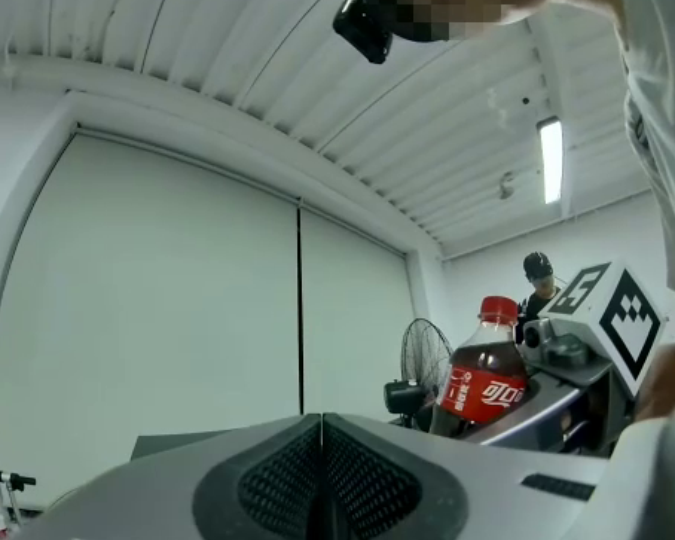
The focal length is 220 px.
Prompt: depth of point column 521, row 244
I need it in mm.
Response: Around 2765 mm.

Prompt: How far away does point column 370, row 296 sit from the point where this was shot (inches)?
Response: 83.0 in from the camera.

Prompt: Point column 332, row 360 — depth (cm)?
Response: Roughly 154.8 cm.

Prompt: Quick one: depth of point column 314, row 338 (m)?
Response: 1.506 m from the camera.

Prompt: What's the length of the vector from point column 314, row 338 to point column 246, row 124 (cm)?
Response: The distance is about 155.5 cm.

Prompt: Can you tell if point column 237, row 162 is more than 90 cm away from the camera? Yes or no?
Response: yes

